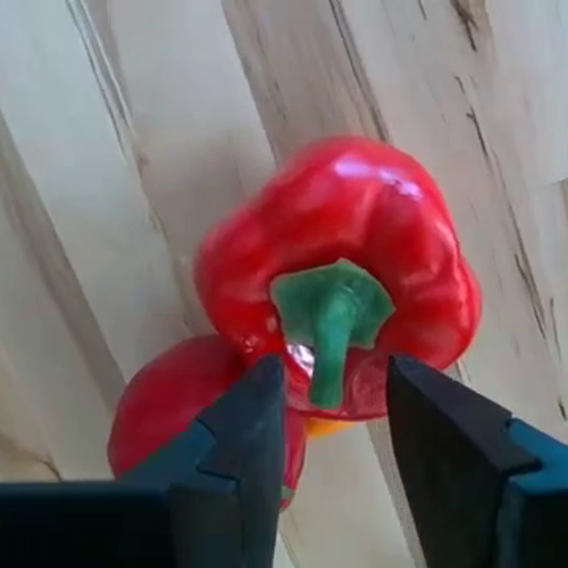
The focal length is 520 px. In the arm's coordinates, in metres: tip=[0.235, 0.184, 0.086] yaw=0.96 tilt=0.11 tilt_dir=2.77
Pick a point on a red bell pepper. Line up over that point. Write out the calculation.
Red bell pepper: at (333, 294)
Going straight down, the gripper lands at: (343, 360)
Offset right in the picture ≈ -0.003 m
Offset up in the picture ≈ 0.013 m
Picture right, in the arm's axes = (cos(yaw), sin(yaw)) = (cos(0.96), sin(0.96)) = (0.574, 0.819)
Picture up, in the arm's axes = (-sin(yaw), cos(yaw)) = (-0.819, 0.574)
Move = offset right × picture right + offset up × picture up = -0.003 × (0.574, 0.819) + 0.013 × (-0.819, 0.574) = (-0.012, 0.005) m
Target = tip + move = (0.235, 0.184) + (-0.012, 0.005) = (0.223, 0.189) m
Length of the move = √((-0.012)² + 0.005²) = 0.013 m
Lined up to begin with (within 0.02 m)? 0.013 < 0.02, so yes
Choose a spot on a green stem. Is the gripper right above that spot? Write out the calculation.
Green stem: at (326, 324)
Going straight down, the gripper lands at: (343, 360)
Offset right in the picture ≈ -0.005 m
Offset up in the picture ≈ 0.007 m
Picture right, in the arm's axes = (cos(yaw), sin(yaw)) = (cos(0.96), sin(0.96)) = (0.574, 0.819)
Picture up, in the arm's axes = (-sin(yaw), cos(yaw)) = (-0.819, 0.574)
Move = offset right × picture right + offset up × picture up = -0.005 × (0.574, 0.819) + 0.007 × (-0.819, 0.574) = (-0.009, 0.000) m
Target = tip + move = (0.235, 0.184) + (-0.009, 0.000) = (0.226, 0.184) m
Length of the move = √((-0.009)² + 0.000²) = 0.009 m
Lined up (within 0.02 m)? 0.009 < 0.02, so yes
